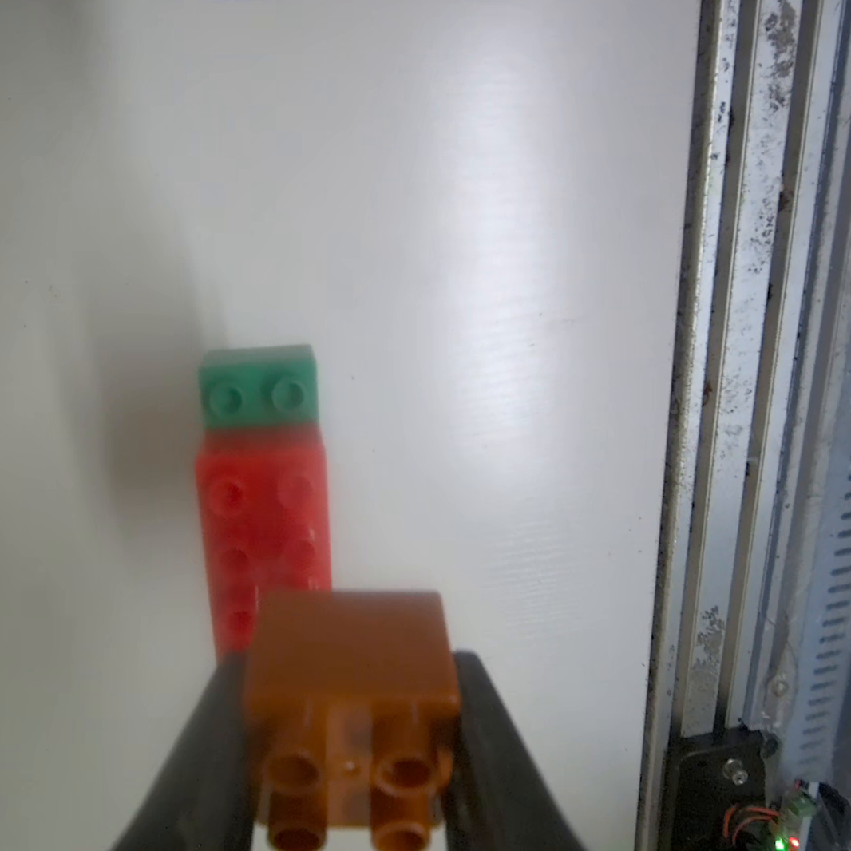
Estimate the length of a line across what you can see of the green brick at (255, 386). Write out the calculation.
Actual size ≈ 3.1 cm
Edges: (199, 390), (316, 383)
Size in pixels = sqrt((316 - 199)^2 + (390 - 383)^2) = 117 px
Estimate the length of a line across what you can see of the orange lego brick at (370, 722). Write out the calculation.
Actual size ≈ 3.0 cm
Edges: (246, 721), (457, 724)
Size in pixels = sqrt((457 - 246)^2 + (724 - 721)^2) = 211 px
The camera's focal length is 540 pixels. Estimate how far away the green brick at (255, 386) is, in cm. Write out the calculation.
Depth = focal length * actual size / size in pixels = 540 * 3.1 / 117 = 14.3 cm
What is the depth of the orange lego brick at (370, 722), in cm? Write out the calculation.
Depth = focal length * actual size / size in pixels = 540 * 3.0 / 211 = 7.7 cm
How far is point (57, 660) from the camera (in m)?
0.26
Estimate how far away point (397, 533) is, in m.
0.27
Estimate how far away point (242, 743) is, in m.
0.07
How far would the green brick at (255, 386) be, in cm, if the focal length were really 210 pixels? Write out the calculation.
Depth = focal length * actual size / size in pixels = 210 * 3.1 / 117 = 5.6 cm
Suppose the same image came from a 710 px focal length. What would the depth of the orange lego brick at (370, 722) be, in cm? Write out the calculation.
Depth = focal length * actual size / size in pixels = 710 * 3.0 / 211 = 10.1 cm
